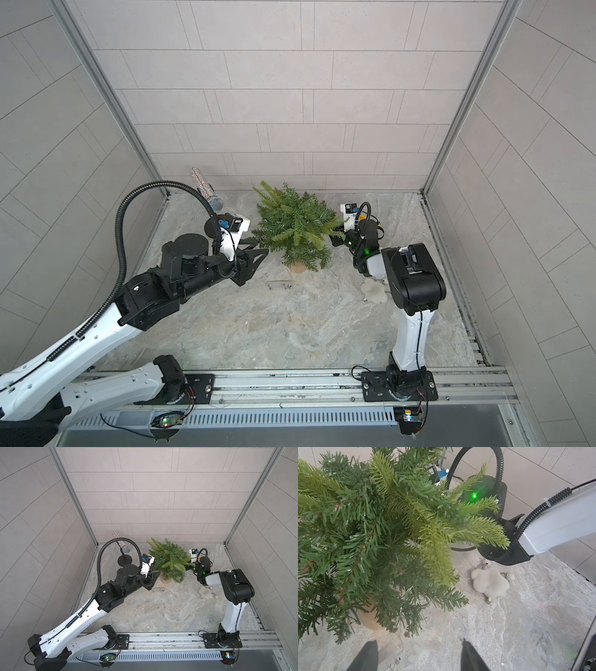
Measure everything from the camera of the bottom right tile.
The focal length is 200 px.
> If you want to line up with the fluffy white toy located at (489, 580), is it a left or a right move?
Right.
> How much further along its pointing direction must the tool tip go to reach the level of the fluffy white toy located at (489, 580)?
~13.0 in.
